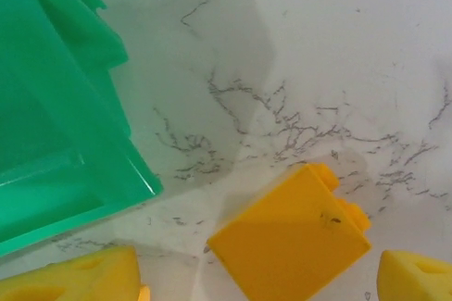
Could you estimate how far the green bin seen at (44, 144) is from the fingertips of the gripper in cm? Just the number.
9.8

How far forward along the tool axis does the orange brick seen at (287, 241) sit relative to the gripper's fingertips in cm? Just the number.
1.6

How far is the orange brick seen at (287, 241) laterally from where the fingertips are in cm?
right 0.8

